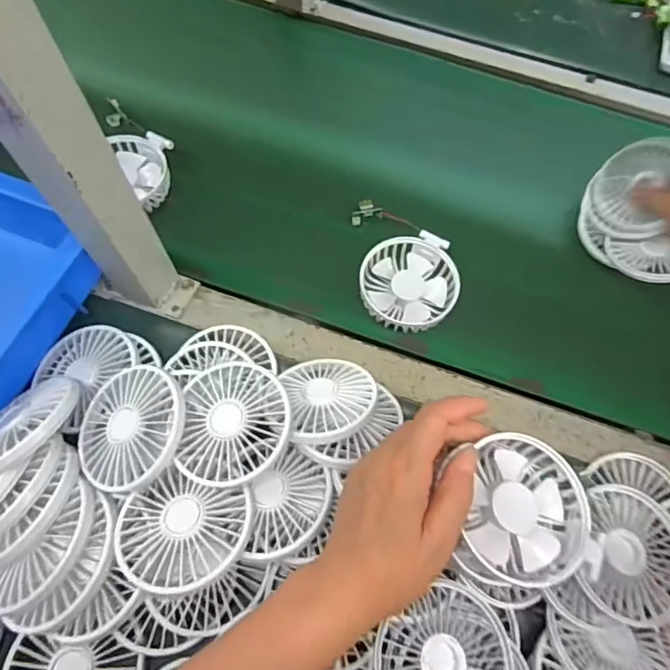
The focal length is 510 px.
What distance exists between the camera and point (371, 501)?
12.39 inches

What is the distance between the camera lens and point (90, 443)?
0.395 meters

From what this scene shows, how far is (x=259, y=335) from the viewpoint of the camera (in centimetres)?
45.5

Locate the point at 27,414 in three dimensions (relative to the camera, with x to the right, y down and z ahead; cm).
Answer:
(-22.0, 5.5, 38.7)

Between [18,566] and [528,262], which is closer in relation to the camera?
[18,566]

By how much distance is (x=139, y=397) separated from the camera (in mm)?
388

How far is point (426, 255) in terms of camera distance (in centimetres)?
48.4

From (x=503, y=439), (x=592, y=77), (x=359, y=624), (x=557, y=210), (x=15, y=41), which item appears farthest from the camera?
(x=557, y=210)

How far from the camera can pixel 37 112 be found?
269mm

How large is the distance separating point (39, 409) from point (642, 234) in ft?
1.772

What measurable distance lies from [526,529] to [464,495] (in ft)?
0.188

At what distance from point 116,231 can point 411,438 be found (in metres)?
0.250

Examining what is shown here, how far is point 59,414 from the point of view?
1.218 feet

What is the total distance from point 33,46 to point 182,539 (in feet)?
0.977

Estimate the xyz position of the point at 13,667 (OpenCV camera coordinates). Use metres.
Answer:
(-0.211, 0.217, 0.374)

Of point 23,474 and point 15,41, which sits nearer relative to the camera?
point 15,41

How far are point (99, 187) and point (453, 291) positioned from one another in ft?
0.980

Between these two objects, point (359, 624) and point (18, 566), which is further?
point (18, 566)

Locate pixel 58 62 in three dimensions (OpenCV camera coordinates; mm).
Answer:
(-147, -146, 268)

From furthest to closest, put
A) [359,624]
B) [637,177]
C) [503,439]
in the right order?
1. [637,177]
2. [503,439]
3. [359,624]

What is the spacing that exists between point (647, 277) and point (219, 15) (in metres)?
0.567

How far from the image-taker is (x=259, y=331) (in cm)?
46.1

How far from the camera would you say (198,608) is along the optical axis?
1.210 feet
